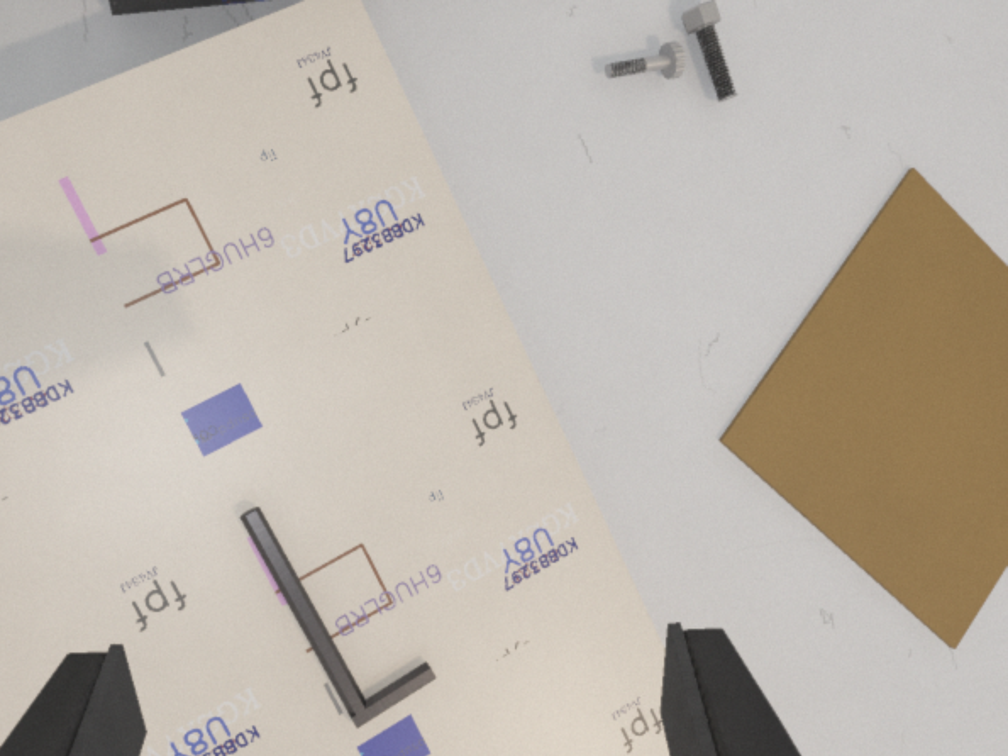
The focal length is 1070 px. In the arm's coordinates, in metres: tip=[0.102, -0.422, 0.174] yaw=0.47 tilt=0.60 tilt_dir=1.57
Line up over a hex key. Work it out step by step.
Hex key: pixel (321, 634)
Going straight down, the gripper lands at: (288, 561)
Gap right in the picture ≈ 0.006 m
Gap up in the picture ≈ -0.017 m
Picture right, in the arm's axes = (cos(yaw), sin(yaw)) = (cos(0.47), sin(0.47)) = (0.892, 0.453)
Picture up, in the arm's axes = (-sin(yaw), cos(yaw)) = (-0.453, 0.892)
Move = gap right × picture right + gap up × picture up = 0.006 × (0.892, 0.453) + (-0.017) × (-0.453, 0.892) = (0.013, -0.012) m
Goal = tip + move = (0.102, -0.422) + (0.013, -0.012) = (0.115, -0.434) m
Distance to move = √(0.013² + (-0.012)²) = 0.018 m
Lined up before the move (within 0.02 m)? 0.018 < 0.02, so yes
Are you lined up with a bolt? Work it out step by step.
Bolt: pixel (653, 63)
Going straight down, the gripper lands at: (288, 561)
Gap right in the picture ≈ 0.106 m
Gap up in the picture ≈ 0.120 m
Picture right, in the arm's axes = (cos(yaw), sin(yaw)) = (cos(0.47), sin(0.47)) = (0.892, 0.453)
Picture up, in the arm's axes = (-sin(yaw), cos(yaw)) = (-0.453, 0.892)
Move = gap right × picture right + gap up × picture up = 0.106 × (0.892, 0.453) + 0.120 × (-0.453, 0.892) = (0.040, 0.155) m
Goal = tip + move = (0.102, -0.422) + (0.040, 0.155) = (0.142, -0.267) m
Distance to move = √(0.040² + 0.155²) = 0.160 m
Lined up (within 0.02 m)? 0.160 ≥ 0.02, so no
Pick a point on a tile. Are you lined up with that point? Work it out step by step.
Tile: pixel (898, 411)
Going straight down, the gripper lands at: (288, 561)
Gap right in the picture ≈ 0.186 m
Gap up in the picture ≈ 0.024 m
Picture right, in the arm's axes = (cos(yaw), sin(yaw)) = (cos(0.47), sin(0.47)) = (0.892, 0.453)
Picture up, in the arm's axes = (-sin(yaw), cos(yaw)) = (-0.453, 0.892)
Move = gap right × picture right + gap up × picture up = 0.186 × (0.892, 0.453) + 0.024 × (-0.453, 0.892) = (0.155, 0.106) m
Goal = tip + move = (0.102, -0.422) + (0.155, 0.106) = (0.257, -0.316) m
Distance to move = √(0.155² + 0.106²) = 0.188 m
Lined up (within 0.02 m)? 0.188 ≥ 0.02, so no
